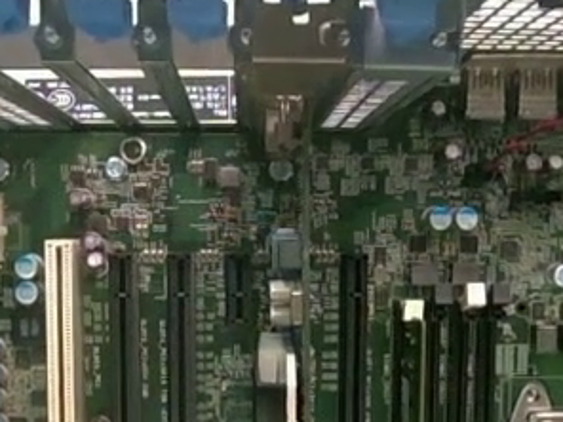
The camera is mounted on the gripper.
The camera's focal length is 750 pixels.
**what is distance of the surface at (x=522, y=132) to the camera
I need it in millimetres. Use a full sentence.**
From the viewpoint of this photo, the surface at (x=522, y=132) is 273 millimetres away.

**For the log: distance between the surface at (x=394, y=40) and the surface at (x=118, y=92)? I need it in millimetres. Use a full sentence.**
Between the surface at (x=394, y=40) and the surface at (x=118, y=92), the distance is 77 millimetres.

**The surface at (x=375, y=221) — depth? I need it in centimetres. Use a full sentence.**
The estimated depth of the surface at (x=375, y=221) from the camera is 27.2 centimetres.

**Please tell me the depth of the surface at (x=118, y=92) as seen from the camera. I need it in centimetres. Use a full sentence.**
The camera sees the surface at (x=118, y=92) at a depth of 19.9 centimetres.

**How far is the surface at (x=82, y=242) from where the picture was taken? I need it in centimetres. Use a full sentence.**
The range from the camera to the surface at (x=82, y=242) is 26.2 centimetres.

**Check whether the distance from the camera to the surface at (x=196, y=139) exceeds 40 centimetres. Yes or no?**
no

